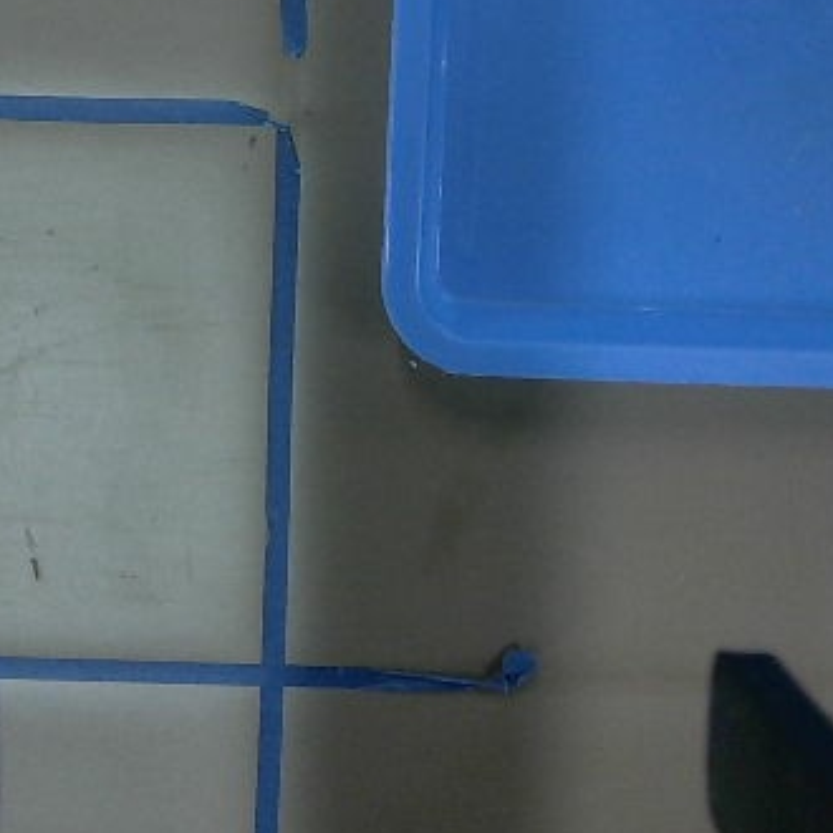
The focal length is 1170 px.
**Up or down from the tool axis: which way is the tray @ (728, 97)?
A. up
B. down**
A

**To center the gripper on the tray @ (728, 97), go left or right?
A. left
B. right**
B

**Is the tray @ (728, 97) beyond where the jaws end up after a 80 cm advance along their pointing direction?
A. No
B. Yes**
A

